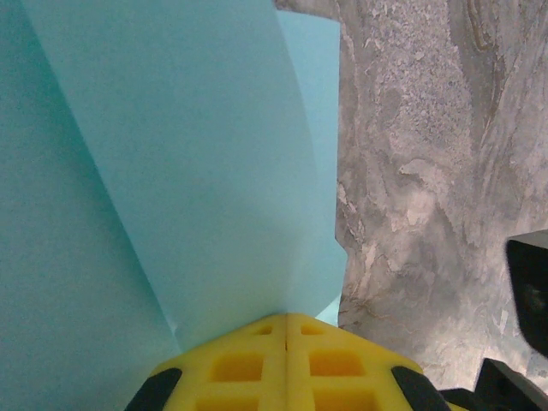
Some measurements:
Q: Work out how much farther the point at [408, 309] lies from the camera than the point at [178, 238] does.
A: 8.5 cm
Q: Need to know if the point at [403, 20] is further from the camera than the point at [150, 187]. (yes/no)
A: yes
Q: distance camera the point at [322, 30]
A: 8.3 cm
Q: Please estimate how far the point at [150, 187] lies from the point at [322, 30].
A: 5.7 cm
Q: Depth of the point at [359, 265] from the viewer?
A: 11.6 cm
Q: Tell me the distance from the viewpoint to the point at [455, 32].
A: 13.0 cm
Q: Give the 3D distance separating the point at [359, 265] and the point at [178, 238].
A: 7.0 cm
